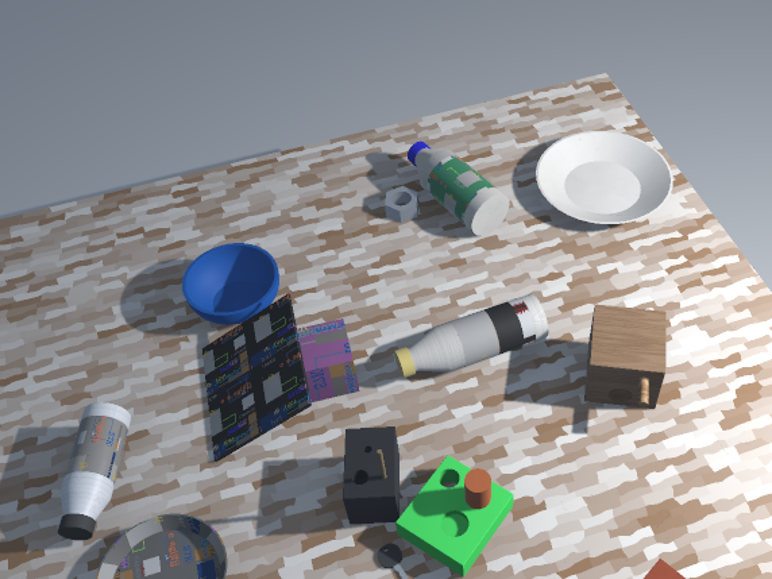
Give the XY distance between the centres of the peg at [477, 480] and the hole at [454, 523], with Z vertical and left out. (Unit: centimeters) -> 3.4
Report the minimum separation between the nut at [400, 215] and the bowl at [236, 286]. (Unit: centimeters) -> 15.8
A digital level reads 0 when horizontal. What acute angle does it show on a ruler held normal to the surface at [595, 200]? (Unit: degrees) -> 90
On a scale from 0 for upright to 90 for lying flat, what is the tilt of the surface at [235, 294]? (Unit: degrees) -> 90
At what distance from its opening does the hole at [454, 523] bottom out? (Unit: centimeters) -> 0.8
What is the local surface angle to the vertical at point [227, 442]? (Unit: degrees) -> 61
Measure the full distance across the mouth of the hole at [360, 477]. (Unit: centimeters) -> 1.5
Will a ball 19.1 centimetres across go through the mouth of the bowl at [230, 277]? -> no
